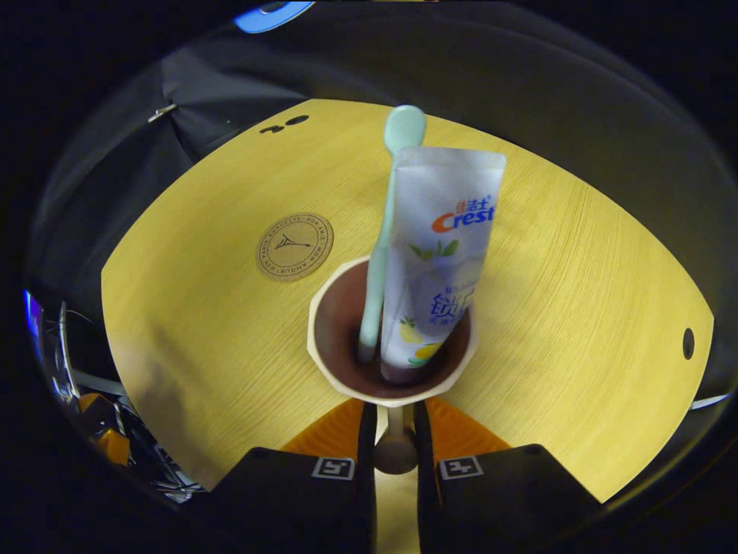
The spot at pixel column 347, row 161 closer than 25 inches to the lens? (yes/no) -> Yes.
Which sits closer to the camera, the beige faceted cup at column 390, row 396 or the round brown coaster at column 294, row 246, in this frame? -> The beige faceted cup.
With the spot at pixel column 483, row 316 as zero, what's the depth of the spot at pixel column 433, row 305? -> Roughly -3.7 inches.
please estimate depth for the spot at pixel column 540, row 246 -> Roughly 7.9 inches.
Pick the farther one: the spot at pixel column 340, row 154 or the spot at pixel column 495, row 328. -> The spot at pixel column 340, row 154.
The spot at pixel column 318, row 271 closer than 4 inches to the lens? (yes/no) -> No.
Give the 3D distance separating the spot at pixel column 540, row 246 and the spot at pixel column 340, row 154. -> Roughly 11.7 inches.
